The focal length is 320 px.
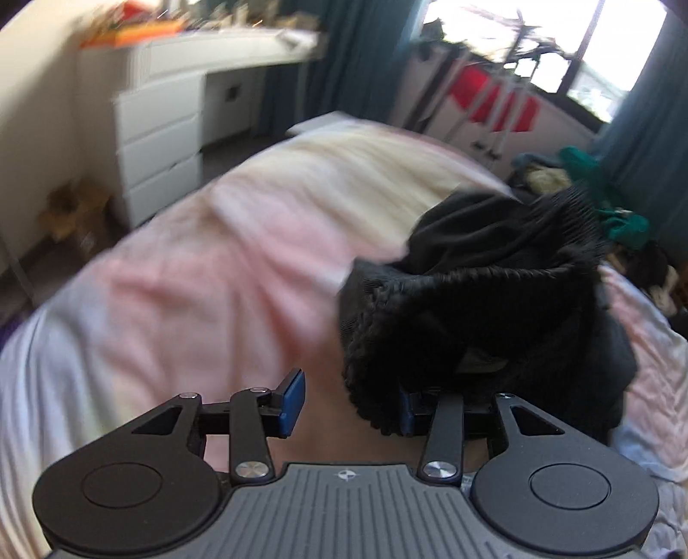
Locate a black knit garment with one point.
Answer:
(473, 309)

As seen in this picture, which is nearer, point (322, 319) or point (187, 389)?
point (187, 389)

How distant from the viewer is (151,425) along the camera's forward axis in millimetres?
74

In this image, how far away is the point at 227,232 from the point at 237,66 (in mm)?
1082

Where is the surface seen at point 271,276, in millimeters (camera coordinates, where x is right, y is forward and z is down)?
(-66, 274, -21)

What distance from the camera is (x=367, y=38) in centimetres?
126.9

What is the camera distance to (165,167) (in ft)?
3.058

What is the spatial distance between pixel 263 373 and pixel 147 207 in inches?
41.85

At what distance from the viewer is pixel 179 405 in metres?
0.085

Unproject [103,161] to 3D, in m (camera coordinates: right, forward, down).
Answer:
(-0.833, 0.779, -0.470)

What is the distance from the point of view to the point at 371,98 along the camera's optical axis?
147.2cm

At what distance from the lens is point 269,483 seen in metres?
0.057

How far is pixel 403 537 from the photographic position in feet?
0.135

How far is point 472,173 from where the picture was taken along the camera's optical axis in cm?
51.4

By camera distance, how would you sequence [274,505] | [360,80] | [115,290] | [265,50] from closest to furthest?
[274,505], [115,290], [265,50], [360,80]

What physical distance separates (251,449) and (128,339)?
0.199 m

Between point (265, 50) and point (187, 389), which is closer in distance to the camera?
point (187, 389)

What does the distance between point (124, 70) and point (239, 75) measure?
1.034 m
